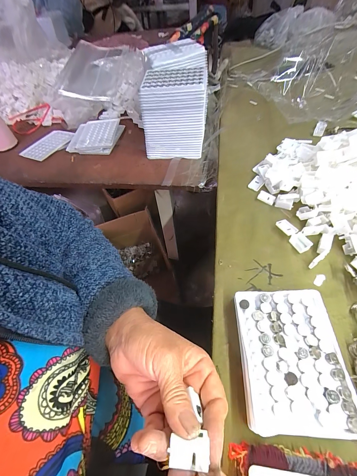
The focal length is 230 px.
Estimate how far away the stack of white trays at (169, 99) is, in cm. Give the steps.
Edges: (172, 43), (172, 159)
True span ≈ 27.2 cm
Apparent span = 159 - 43 = 116 px
Depth = focal length · true span / apparent span = 230 · 27.2 / 116 = 53.9 cm
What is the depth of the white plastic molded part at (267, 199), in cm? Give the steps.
Edges: (258, 194), (274, 202)
True span ≈ 2.9 cm
Apparent span = √((274 - 258)² + (202 - 194)²) = 18 px
Depth = focal length · true span / apparent span = 230 · 2.9 / 18 = 37.1 cm
